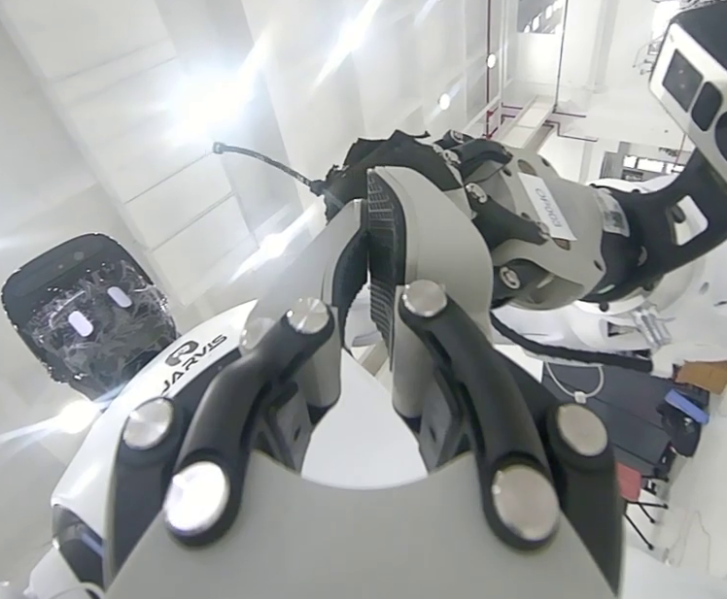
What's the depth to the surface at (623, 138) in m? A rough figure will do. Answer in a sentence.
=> The surface at (623, 138) sits about 7.0 m away.
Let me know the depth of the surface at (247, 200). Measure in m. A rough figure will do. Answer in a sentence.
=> The camera is 5.6 m from the surface at (247, 200).
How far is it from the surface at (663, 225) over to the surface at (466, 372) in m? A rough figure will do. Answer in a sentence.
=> It comes to 0.2 m.
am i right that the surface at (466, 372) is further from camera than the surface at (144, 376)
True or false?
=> False.
